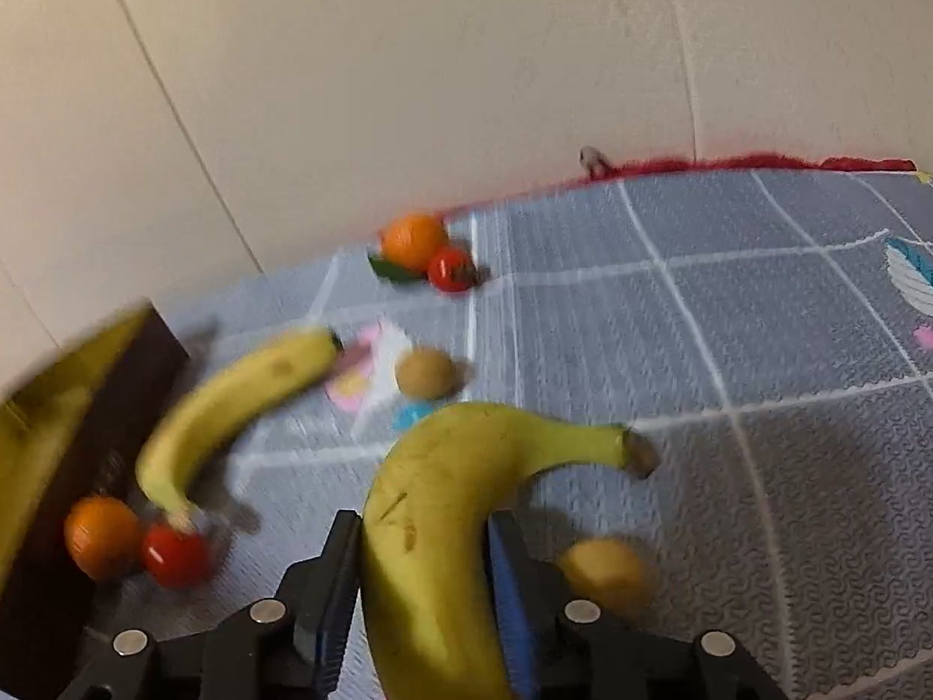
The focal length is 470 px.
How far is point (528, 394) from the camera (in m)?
0.185
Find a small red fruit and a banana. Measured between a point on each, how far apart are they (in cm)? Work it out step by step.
Small red fruit: at (452, 268), depth: about 23.9 cm
Banana: at (292, 360), depth: about 22.0 cm
Gap across the image: about 9.4 cm
Depth gap = 23.9 - 22.0 = 1.9 cm
Distance = sqrt(gap across the image^2 + depth gap^2) = sqrt(9.4^2 + 1.9^2) = 9.6 cm
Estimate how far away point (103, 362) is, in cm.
33.0
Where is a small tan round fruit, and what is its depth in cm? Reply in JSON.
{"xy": [603, 571], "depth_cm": 10.3}
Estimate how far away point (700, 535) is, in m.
0.119
